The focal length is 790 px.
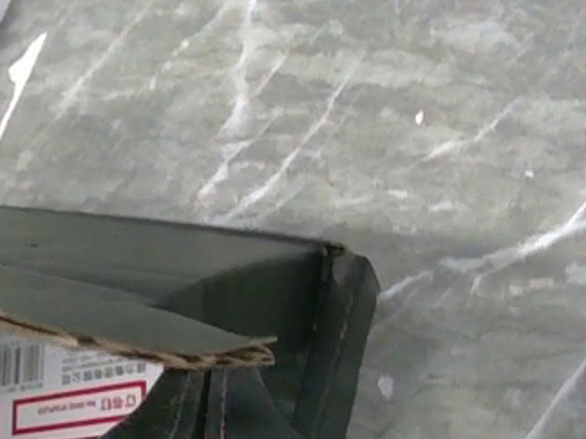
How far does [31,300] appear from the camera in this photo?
0.361ft

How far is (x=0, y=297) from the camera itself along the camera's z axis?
10.8cm

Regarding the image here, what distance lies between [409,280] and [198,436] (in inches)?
4.62

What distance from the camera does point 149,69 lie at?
10.39 inches

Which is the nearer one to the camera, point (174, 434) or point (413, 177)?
point (174, 434)

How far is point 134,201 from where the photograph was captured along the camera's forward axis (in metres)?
0.247

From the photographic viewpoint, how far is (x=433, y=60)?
0.749ft

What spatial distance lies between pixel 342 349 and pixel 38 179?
13.4 centimetres

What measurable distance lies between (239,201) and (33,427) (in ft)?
0.283

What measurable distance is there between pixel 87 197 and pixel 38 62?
63 millimetres

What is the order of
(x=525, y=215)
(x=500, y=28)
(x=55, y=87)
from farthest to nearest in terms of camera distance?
(x=55, y=87), (x=500, y=28), (x=525, y=215)

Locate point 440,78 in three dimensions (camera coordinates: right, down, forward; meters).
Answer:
(0.041, -0.039, 0.226)

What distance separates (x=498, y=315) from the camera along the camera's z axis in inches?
7.70

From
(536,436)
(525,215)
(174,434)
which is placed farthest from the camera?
(525,215)

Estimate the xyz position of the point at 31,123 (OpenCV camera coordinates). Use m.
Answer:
(-0.092, -0.034, 0.274)

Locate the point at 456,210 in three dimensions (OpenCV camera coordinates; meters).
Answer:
(0.043, -0.002, 0.210)

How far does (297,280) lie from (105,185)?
0.103m

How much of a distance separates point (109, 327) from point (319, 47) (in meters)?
0.158

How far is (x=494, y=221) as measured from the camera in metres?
0.205

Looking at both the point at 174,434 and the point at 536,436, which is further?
the point at 536,436

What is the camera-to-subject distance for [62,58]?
0.280m

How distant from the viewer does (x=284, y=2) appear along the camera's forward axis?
255 millimetres

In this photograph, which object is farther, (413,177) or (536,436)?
(413,177)
